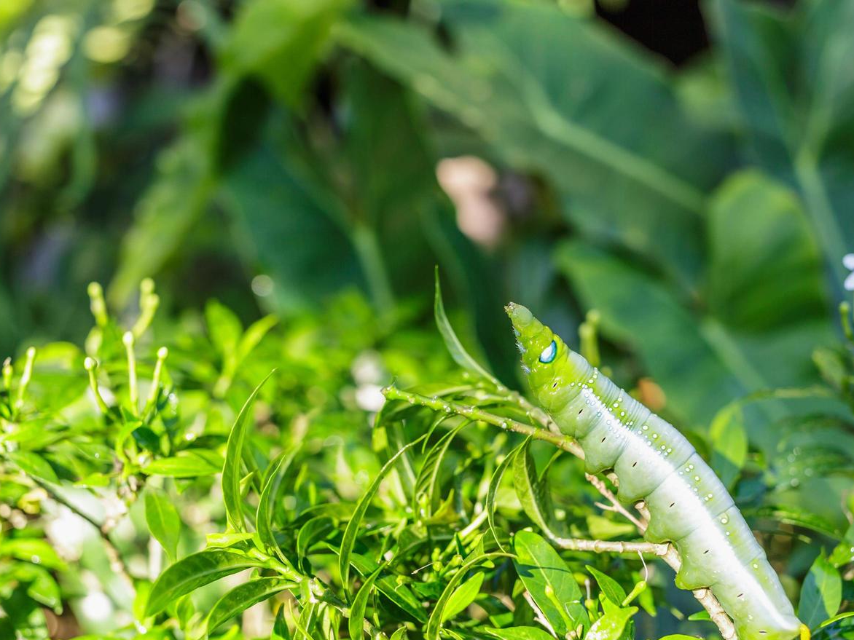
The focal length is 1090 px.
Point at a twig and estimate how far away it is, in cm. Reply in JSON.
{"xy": [486, 419], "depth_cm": 19.0}
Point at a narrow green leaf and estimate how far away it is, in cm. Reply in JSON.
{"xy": [236, 463], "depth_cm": 18.8}
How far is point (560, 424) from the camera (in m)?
0.192
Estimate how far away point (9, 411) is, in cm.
21.5
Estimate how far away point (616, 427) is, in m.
0.190
